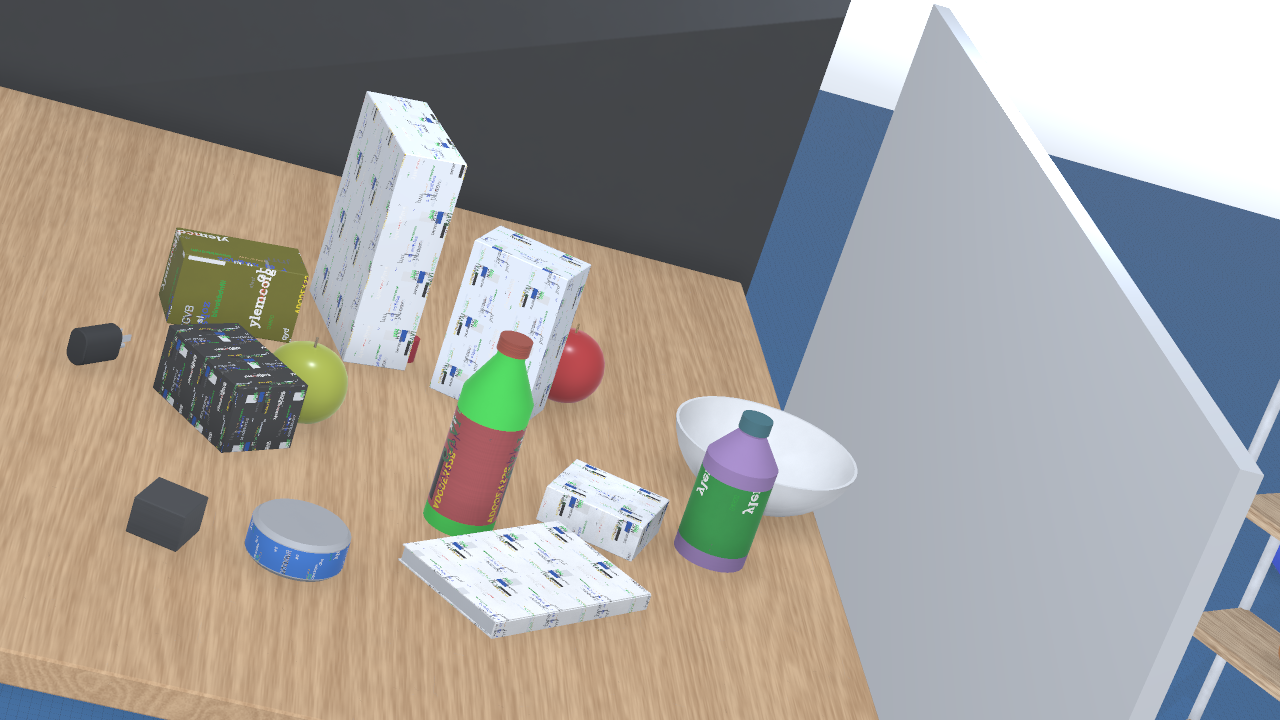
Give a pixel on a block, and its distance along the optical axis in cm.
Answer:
[167,514], 216.7 cm

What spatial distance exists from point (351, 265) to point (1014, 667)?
78.5cm

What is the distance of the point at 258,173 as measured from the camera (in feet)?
9.945

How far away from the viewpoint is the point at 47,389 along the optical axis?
2.372 metres

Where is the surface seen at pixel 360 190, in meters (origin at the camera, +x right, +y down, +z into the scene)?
(-0.280, -0.170, 2.655)

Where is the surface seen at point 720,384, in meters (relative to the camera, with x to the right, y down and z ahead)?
(0.088, 0.027, 2.885)

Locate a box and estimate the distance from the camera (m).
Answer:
(603,509), 2.418 m

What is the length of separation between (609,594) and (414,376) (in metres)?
0.433

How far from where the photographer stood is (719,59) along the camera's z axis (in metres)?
3.087

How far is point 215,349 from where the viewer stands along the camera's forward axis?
7.869 feet

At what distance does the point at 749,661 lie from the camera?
2318 mm

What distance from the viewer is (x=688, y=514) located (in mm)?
2462

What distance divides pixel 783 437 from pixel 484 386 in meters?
0.483

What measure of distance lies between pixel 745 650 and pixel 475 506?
270 mm

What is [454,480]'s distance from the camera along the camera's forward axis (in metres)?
2.341

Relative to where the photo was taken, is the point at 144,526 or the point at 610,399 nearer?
the point at 144,526

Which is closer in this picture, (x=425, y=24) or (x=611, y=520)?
(x=611, y=520)

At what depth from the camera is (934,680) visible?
251.7cm

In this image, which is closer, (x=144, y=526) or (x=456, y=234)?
(x=144, y=526)
